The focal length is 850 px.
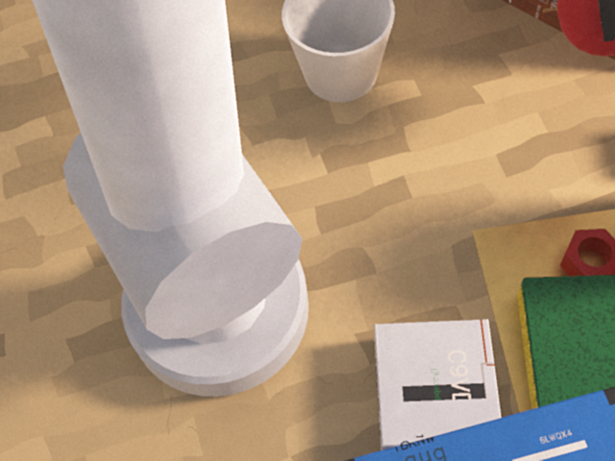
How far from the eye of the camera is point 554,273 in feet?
2.123

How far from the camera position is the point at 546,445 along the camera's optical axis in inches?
12.52

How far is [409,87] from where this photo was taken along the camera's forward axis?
74.2 cm

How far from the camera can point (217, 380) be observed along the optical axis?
590 mm

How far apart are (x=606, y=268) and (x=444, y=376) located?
0.151 meters

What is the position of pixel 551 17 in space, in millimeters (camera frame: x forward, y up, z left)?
(756, 189, -217)

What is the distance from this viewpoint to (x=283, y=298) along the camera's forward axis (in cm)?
61.4

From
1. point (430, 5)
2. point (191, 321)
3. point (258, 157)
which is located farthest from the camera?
point (430, 5)

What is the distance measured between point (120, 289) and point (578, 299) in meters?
0.344

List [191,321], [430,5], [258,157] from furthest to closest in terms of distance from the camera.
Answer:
[430,5] > [258,157] > [191,321]

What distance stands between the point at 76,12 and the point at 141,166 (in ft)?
0.324

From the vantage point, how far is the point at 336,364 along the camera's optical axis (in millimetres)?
624

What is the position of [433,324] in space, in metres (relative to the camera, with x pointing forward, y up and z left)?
(0.603, -0.066, -0.090)

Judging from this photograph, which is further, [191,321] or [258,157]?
[258,157]

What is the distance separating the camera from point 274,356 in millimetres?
597

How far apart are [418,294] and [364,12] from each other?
251 millimetres

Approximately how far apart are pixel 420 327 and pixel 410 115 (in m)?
0.208

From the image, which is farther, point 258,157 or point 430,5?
point 430,5

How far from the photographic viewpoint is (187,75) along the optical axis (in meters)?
0.367

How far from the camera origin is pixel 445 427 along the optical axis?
56.7cm

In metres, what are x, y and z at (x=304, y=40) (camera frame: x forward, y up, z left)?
(0.737, 0.164, 0.003)

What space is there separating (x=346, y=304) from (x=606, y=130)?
0.878 feet
